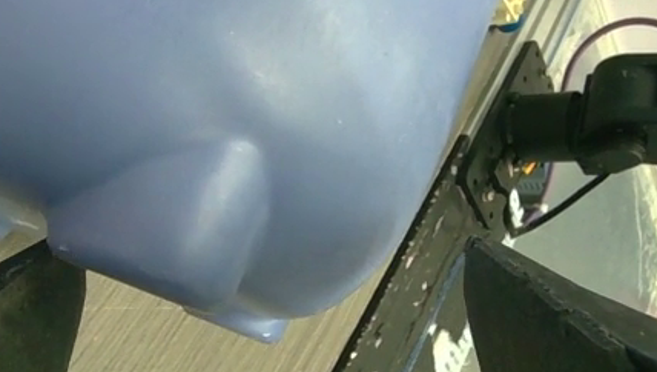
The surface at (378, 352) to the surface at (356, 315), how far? 3.7 centimetres
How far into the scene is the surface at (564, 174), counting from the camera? 72.7 centimetres
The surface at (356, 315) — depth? 46.1 centimetres
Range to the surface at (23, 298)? 11.0 centimetres
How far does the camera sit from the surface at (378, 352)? 47.8 centimetres
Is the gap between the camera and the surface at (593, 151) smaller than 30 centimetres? no
